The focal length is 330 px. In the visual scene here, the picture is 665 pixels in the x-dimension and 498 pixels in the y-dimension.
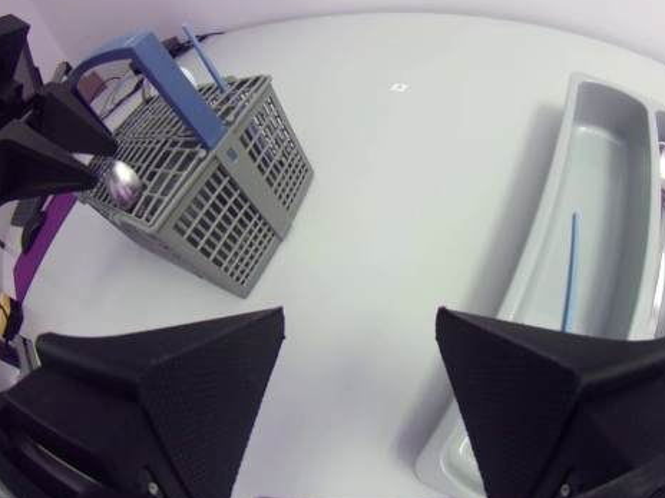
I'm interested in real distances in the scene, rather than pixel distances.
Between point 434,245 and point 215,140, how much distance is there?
17.8 centimetres

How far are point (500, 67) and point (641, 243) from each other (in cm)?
29.5

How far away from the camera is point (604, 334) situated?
0.513 ft

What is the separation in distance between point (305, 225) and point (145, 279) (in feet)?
0.680

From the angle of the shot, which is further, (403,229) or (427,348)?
(403,229)

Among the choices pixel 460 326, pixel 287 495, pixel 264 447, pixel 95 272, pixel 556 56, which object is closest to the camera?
pixel 460 326

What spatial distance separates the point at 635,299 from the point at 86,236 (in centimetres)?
68.5

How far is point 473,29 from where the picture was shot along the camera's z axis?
391 mm

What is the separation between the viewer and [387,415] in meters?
0.195

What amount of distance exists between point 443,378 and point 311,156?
0.255m

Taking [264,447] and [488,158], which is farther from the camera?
[488,158]

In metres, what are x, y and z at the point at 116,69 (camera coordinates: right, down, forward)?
(-1.256, -0.978, 1.335)

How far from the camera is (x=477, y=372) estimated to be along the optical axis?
0.255 ft

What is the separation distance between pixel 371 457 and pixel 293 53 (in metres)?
0.596

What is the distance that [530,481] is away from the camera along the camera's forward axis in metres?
0.047

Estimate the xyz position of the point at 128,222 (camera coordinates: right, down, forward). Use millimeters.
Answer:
(-143, -16, 195)

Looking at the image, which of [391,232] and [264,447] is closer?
[264,447]

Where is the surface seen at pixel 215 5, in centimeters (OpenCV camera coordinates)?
(-35.2, -67.8, 68.7)

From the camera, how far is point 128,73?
1.035m

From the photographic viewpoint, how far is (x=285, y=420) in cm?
21.4

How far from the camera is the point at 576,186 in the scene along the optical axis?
220 mm

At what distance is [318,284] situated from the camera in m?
0.261

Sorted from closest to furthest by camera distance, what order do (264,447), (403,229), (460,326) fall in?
(460,326), (264,447), (403,229)
